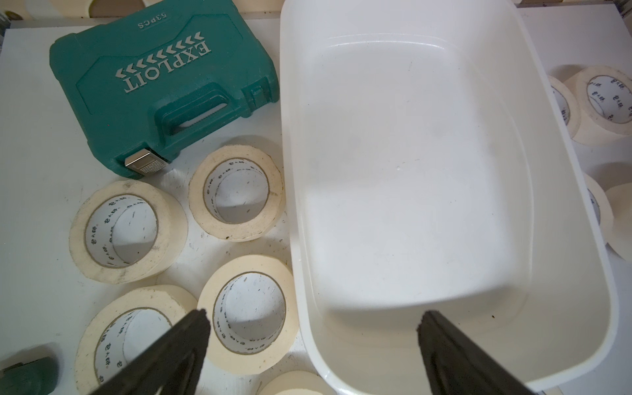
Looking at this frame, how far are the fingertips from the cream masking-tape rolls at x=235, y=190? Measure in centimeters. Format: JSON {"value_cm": 24.8}
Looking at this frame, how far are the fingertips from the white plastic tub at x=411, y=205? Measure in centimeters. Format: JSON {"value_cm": 26.5}
